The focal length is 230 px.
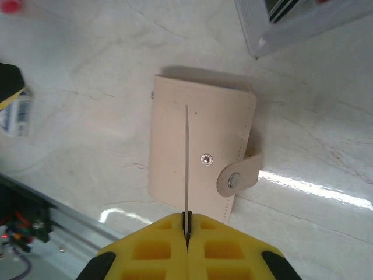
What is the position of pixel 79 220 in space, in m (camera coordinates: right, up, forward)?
(-0.135, -0.103, 0.296)

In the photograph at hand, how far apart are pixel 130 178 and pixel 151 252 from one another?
0.539 feet

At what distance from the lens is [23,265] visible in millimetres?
417

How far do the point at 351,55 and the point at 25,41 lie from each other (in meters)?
0.302

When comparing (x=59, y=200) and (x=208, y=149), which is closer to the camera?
(x=208, y=149)

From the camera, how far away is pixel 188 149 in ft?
0.562

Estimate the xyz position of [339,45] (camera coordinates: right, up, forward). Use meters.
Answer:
(0.087, 0.053, 0.126)

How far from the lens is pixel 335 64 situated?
129mm

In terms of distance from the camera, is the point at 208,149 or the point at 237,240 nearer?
the point at 237,240

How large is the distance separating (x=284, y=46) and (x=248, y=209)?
11.8 centimetres

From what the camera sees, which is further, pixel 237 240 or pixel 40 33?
pixel 40 33

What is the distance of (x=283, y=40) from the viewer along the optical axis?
0.138 metres

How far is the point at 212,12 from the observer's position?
6.02 inches

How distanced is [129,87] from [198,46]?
0.239 ft

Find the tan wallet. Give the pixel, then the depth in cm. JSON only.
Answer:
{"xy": [198, 140], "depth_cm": 16.5}

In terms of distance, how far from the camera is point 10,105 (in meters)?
0.265

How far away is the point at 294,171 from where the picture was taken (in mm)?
155

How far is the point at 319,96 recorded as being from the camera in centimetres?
13.7
